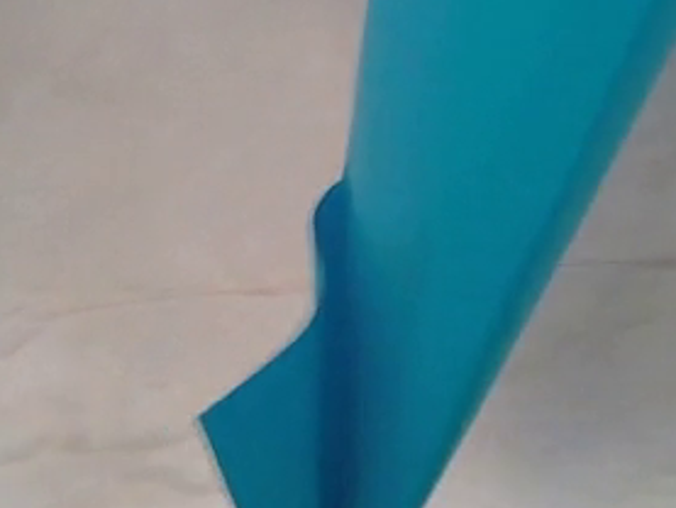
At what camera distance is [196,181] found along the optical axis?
0.24 metres

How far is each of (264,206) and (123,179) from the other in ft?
0.13

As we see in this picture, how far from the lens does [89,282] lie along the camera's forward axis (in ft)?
0.83

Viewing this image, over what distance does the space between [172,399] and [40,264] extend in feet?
0.17

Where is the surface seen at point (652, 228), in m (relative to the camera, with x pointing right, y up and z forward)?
(0.066, 0.005, 0.203)

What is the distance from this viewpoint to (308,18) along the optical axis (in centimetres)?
22.7

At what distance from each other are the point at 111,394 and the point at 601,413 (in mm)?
126

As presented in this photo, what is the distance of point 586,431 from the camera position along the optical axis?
8.27 inches

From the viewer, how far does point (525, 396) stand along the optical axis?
0.21 m

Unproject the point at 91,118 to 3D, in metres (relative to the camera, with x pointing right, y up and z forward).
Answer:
(-0.064, 0.035, 0.249)

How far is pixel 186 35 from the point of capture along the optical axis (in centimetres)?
23.8

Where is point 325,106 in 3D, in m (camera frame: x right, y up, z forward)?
(-0.003, 0.034, 0.227)

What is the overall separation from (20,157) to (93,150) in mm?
24

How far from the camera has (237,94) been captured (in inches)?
9.23

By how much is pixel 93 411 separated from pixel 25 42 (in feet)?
0.33

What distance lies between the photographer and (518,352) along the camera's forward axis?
0.704ft

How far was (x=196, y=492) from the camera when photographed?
24.6 cm
